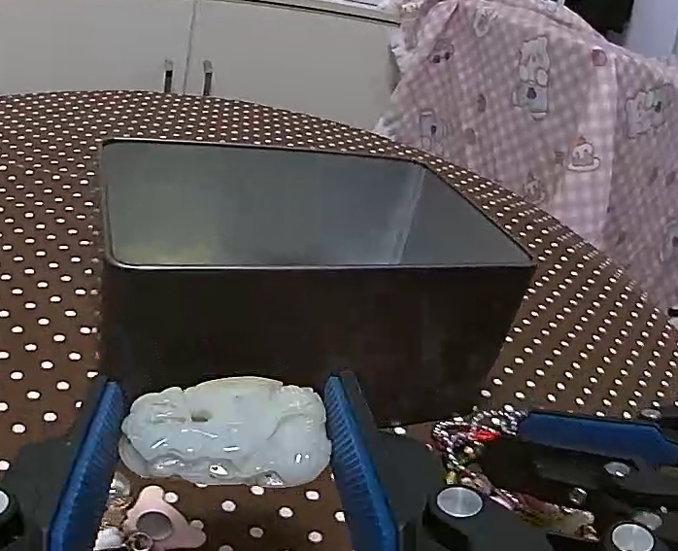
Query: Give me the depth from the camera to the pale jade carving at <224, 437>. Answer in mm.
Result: It's roughly 110 millimetres from the lens.
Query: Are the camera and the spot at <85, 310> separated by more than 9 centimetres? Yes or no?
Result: Yes.
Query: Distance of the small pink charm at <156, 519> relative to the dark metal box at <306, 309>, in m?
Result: Approximately 0.071 metres.
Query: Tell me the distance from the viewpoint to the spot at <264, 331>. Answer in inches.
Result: 6.5 inches from the camera.
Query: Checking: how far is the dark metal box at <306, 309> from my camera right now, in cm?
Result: Roughly 16.6 centimetres from the viewpoint.
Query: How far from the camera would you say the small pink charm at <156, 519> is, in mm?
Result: 148 millimetres, roughly.
